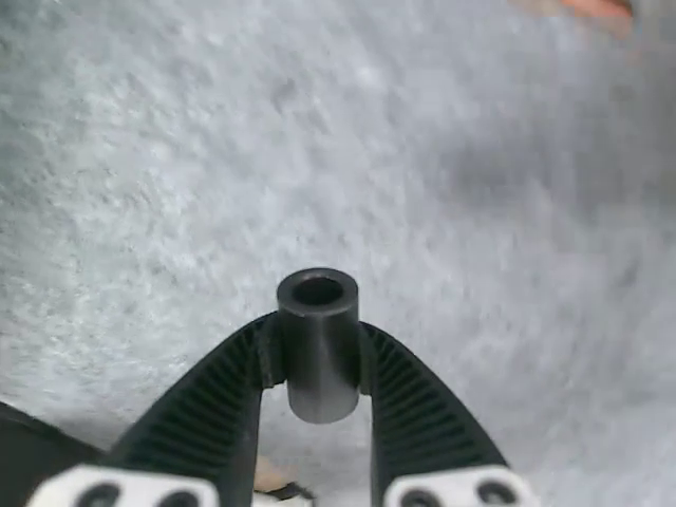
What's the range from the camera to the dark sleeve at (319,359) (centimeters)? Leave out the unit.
11.8

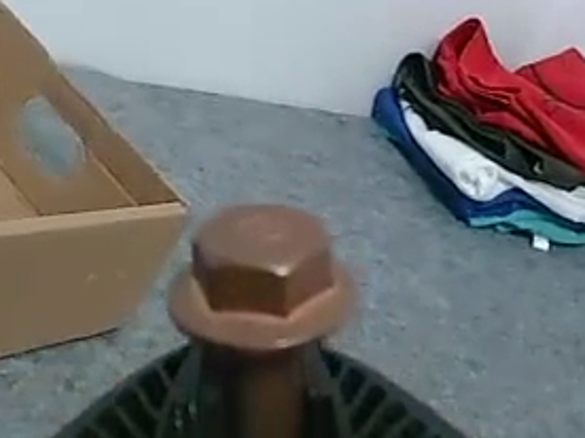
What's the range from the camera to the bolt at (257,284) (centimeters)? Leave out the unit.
11.5

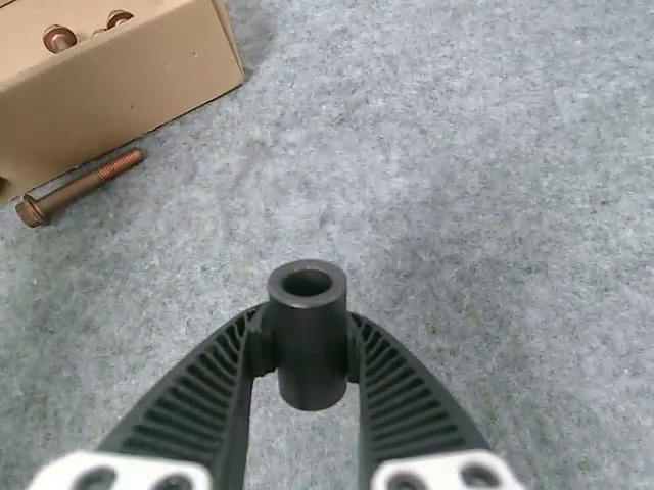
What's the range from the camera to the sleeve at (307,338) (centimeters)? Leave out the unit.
11.7

